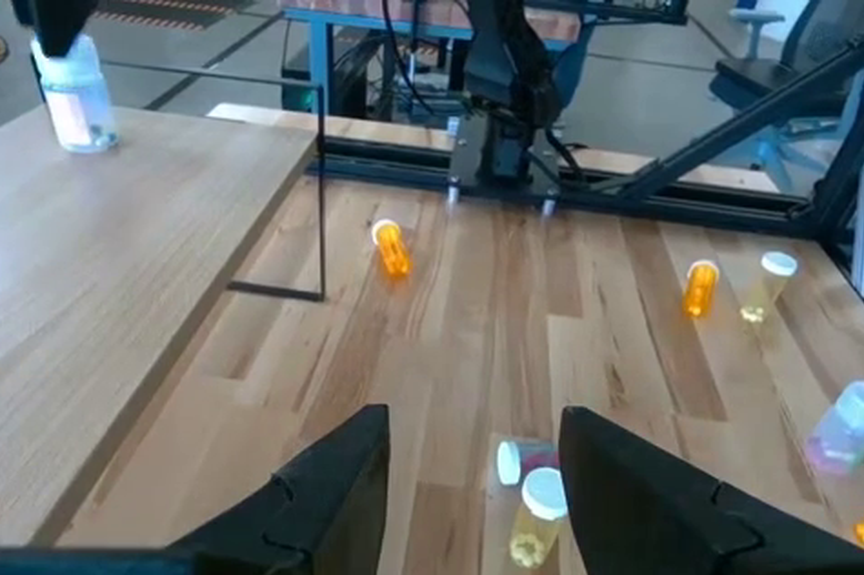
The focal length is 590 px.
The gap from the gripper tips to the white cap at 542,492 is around 208 mm.
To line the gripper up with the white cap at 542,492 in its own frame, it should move 46 mm right and 124 mm down.
